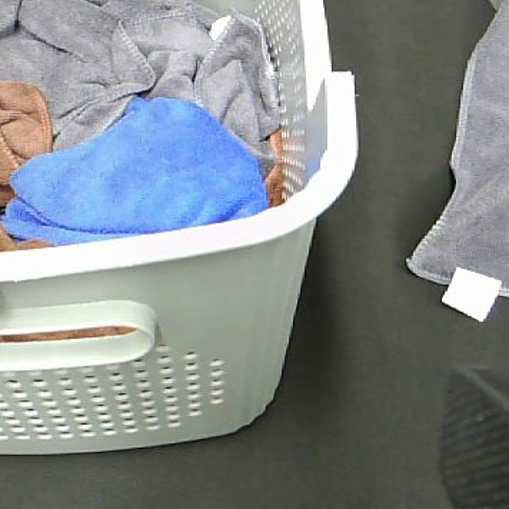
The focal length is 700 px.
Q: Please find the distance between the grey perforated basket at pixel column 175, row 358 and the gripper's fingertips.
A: 15.5cm.
